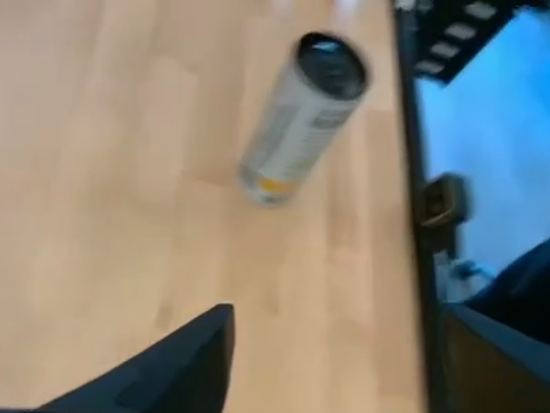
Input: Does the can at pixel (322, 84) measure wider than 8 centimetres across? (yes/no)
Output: No
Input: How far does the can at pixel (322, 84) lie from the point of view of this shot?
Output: 0.274 metres
